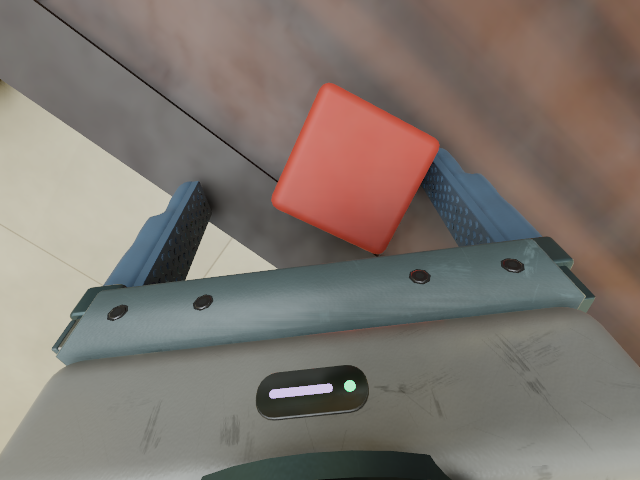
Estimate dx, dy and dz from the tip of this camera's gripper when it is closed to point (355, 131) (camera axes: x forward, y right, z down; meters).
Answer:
(-0.047, 0.016, -0.010)

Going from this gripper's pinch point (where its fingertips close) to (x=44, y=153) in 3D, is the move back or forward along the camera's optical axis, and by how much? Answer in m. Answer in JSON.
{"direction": "forward", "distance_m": 0.750}

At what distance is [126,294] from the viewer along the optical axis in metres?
0.079

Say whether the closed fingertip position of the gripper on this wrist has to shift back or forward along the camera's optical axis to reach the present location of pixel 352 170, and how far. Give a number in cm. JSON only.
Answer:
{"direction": "back", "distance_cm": 4.5}

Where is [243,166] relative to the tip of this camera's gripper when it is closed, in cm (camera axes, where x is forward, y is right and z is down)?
(0.2, -3.6, -0.9)

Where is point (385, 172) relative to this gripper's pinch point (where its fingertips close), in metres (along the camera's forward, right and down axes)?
(-0.044, 0.028, 0.004)

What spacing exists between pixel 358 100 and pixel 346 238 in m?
0.050

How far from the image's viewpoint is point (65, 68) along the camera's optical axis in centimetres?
14.9

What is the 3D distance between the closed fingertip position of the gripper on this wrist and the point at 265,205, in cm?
2.9

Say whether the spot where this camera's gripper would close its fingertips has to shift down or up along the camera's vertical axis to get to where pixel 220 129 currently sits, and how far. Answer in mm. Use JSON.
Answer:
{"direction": "up", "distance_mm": 27}

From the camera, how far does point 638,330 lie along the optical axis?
0.199 m

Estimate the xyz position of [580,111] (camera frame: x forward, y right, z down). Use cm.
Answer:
(15.9, 13.1, -6.5)

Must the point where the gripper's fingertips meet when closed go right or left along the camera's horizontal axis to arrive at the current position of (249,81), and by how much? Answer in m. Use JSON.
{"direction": "left", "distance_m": 0.031}

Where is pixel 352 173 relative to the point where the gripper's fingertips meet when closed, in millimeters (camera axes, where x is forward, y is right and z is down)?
(-44, 16, 5)

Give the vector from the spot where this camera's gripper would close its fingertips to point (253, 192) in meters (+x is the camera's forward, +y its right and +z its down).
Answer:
(0.006, -0.031, 0.004)

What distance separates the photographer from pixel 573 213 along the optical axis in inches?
6.90

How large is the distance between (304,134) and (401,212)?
0.047 meters

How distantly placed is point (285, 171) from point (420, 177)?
0.166 feet

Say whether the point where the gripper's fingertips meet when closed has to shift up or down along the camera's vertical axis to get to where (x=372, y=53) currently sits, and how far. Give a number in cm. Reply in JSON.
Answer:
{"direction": "up", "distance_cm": 6.0}

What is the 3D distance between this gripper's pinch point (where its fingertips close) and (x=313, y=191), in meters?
0.045
